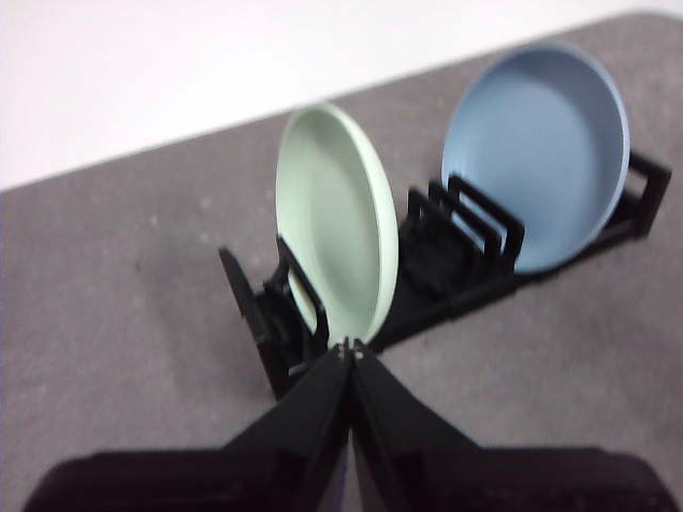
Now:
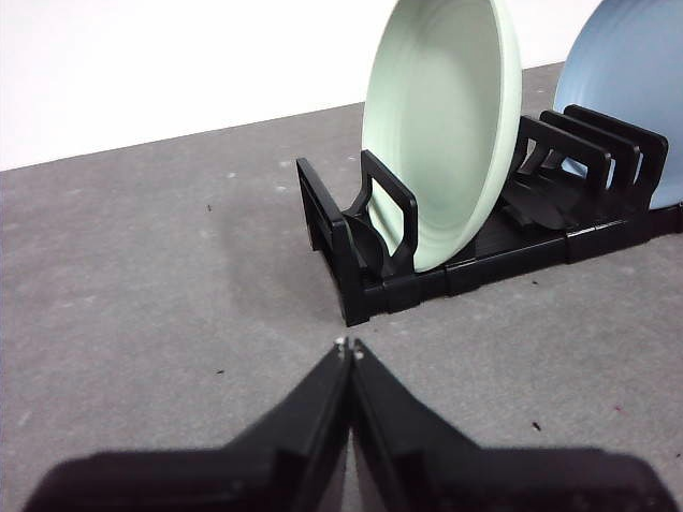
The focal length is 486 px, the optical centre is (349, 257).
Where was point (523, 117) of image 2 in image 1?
[412, 191]
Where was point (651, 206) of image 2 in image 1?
[515, 269]
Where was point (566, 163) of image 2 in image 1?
[454, 218]
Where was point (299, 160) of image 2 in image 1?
[221, 248]
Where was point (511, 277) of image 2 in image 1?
[408, 338]
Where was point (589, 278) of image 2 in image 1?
[467, 336]
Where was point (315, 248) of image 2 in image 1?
[243, 314]
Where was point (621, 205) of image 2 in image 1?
[492, 273]
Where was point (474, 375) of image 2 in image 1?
hidden
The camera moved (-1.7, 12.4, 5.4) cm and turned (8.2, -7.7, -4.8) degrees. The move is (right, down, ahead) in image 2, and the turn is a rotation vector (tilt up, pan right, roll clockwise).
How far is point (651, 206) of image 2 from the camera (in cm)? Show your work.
In image 1: (515, 269)
Lens distortion: small
With the camera's turn undone = (515, 269) rotated by (-8.2, 7.7, 4.8) degrees = (591, 360)
Shift in y = 360 − 206 = 154 px
Pixels from centre = 360 − 257 = 103 px
Depth = (focal length × move down − pixels from centre × move ahead) ÷ shift = (486 × 12.4 − 103 × 5.4) ÷ 154 = (6026.4 − 556.2) ÷ 154 = 5470.2 ÷ 154 = 35.5 cm
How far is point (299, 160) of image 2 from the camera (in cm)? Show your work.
In image 1: (221, 248)
Lens distortion: small
With the camera's turn undone = (221, 248) rotated by (-8.2, 7.7, 4.8) degrees = (287, 309)
Shift in y = 309 − 160 = 149 px
Pixels from centre = 309 − 257 = 52 px
Depth = (focal length × move down − pixels from centre × move ahead) ÷ shift = (486 × 12.4 − 52 × 5.4) ÷ 149 = (6026.4 − 280.8) ÷ 149 = 5745.6 ÷ 149 = 38.6 cm
